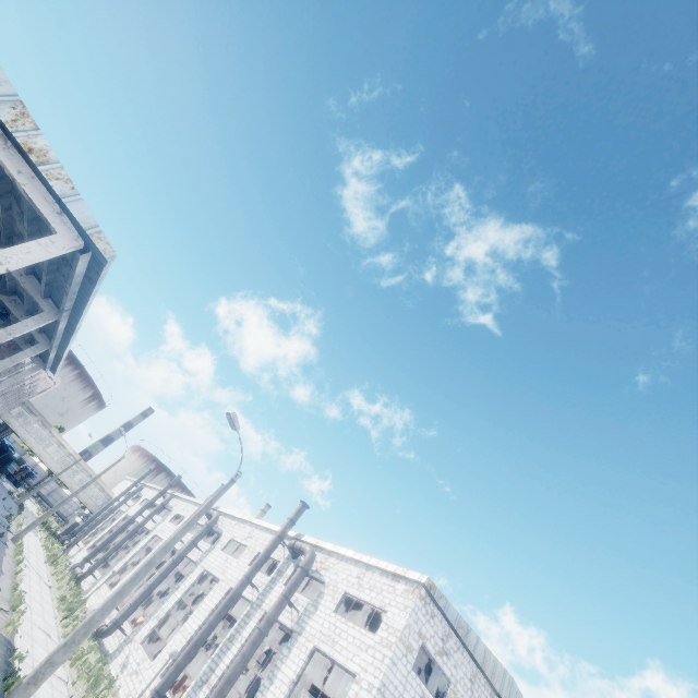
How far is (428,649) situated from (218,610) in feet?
37.9

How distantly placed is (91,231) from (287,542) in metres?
21.8

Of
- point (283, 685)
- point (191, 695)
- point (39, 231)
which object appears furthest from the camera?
point (191, 695)

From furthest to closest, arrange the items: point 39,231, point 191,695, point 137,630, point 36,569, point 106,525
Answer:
point 106,525, point 36,569, point 137,630, point 191,695, point 39,231

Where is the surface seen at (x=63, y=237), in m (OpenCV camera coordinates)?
(-6.91, -2.71, 8.45)

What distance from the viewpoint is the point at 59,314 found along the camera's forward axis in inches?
511

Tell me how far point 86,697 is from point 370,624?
1656 cm

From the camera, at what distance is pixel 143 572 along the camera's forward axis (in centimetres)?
1212

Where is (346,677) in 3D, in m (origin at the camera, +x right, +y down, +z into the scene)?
(-0.24, 29.15, 30.94)

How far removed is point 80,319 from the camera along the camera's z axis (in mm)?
12766

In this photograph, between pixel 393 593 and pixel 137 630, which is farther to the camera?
pixel 137 630

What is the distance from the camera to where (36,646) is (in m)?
15.7

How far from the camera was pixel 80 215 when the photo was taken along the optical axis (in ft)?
27.6

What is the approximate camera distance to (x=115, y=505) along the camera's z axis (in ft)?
168

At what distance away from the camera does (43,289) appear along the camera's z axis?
41.6ft

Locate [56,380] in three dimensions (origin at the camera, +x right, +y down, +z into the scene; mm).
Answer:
(-43317, 4598, 51625)

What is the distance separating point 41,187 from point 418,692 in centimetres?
2174

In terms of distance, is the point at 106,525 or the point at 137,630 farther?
the point at 106,525

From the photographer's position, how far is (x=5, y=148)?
803cm

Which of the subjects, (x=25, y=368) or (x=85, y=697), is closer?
(x=85, y=697)

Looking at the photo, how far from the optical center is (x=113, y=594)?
11539mm

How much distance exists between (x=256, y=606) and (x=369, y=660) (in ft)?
28.0

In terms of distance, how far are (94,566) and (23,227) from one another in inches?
1419
